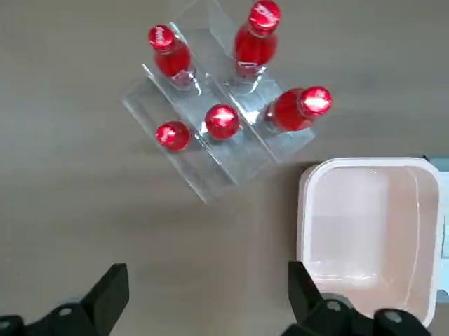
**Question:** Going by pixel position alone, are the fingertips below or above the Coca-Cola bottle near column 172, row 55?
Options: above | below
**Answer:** below

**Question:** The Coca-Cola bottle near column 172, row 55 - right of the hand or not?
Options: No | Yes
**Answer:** No

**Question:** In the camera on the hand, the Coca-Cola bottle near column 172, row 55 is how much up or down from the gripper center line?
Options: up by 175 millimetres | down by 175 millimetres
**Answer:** up by 175 millimetres

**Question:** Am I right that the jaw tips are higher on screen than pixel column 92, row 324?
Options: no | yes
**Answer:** yes

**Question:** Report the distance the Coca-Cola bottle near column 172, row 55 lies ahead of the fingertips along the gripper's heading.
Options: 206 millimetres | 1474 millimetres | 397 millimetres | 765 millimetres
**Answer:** 206 millimetres

